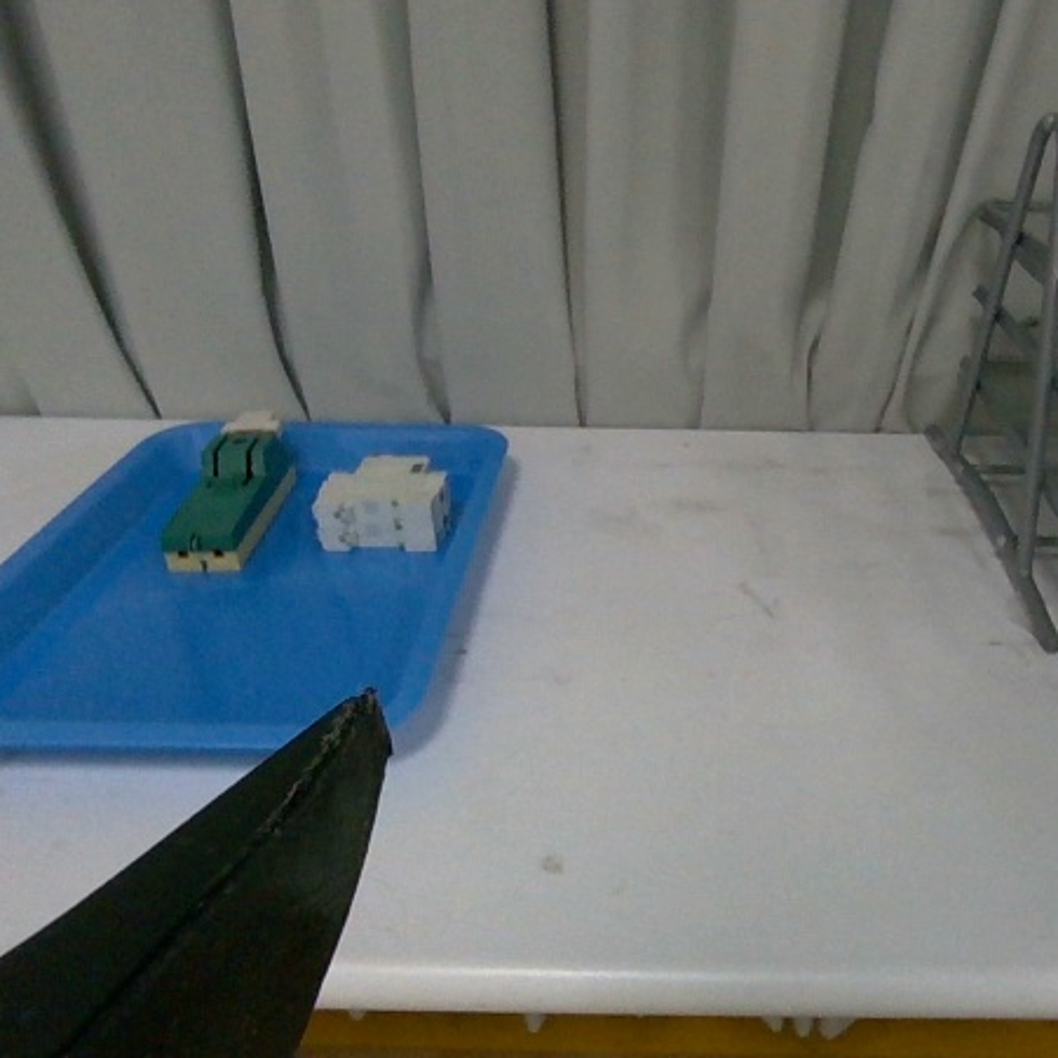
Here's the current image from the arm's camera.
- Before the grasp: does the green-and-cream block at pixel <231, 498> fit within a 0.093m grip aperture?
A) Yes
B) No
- A
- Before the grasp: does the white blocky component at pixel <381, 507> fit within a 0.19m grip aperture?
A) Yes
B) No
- A
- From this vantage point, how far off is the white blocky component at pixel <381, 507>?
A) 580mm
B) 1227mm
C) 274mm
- A
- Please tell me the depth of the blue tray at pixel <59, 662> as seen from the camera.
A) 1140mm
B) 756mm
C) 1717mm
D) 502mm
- D
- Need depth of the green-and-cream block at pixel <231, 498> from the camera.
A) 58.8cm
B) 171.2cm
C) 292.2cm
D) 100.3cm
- A
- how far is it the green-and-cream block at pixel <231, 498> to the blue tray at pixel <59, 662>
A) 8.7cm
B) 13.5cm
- B
